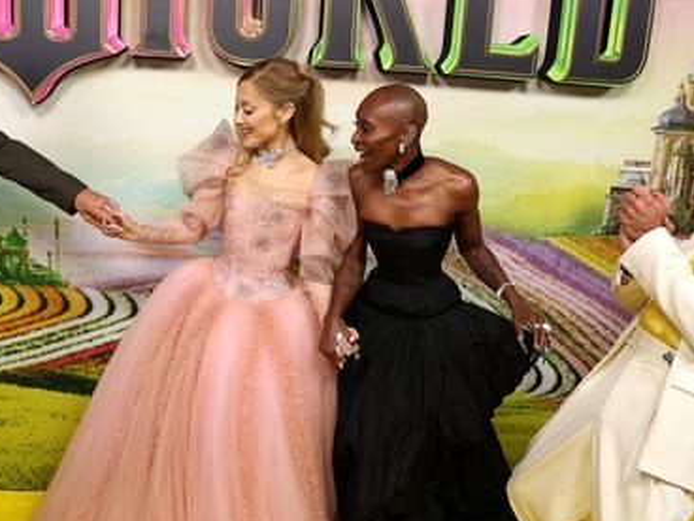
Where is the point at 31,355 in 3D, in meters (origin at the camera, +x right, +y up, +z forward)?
(-1.48, -0.45, 3.74)

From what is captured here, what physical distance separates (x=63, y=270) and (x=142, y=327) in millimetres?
898

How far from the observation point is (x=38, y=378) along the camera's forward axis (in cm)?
376

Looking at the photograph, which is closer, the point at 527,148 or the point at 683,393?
the point at 683,393

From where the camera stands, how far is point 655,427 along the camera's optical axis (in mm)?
2540

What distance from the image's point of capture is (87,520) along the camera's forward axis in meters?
2.96

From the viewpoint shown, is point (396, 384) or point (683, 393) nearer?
point (683, 393)

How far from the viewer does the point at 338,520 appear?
303cm

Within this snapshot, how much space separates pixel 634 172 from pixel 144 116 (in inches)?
91.7

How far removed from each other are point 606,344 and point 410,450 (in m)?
1.71

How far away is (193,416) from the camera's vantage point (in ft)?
9.23

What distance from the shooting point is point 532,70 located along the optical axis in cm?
388

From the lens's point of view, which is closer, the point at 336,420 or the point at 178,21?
the point at 336,420

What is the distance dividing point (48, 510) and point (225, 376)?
959 mm

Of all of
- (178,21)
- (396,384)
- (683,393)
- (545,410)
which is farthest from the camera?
(545,410)

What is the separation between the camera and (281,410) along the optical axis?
285 cm

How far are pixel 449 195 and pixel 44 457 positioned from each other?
2.26 metres

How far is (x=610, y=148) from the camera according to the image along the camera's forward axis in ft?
13.4

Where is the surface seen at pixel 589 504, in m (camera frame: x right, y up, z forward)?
(0.81, -0.82, 2.87)

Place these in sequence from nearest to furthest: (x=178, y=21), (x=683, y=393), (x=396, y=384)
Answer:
(x=683, y=393) < (x=396, y=384) < (x=178, y=21)

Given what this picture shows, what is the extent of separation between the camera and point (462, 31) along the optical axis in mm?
3781

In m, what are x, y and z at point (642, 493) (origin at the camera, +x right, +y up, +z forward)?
(0.88, -0.70, 2.59)

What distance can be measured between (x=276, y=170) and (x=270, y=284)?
41 centimetres
